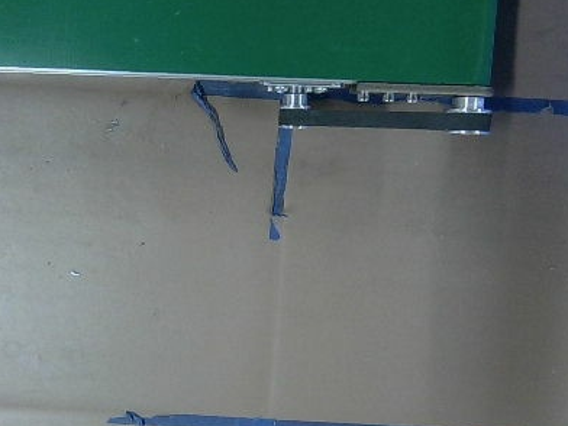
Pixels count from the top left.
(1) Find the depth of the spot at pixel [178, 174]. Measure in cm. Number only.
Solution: 46.3
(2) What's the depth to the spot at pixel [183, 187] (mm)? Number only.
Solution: 464
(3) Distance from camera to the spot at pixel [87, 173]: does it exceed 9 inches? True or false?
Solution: true
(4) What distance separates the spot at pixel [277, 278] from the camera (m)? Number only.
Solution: 0.477
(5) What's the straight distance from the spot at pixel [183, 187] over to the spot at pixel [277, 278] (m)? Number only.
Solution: 0.092
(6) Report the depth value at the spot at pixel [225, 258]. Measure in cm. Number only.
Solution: 47.2
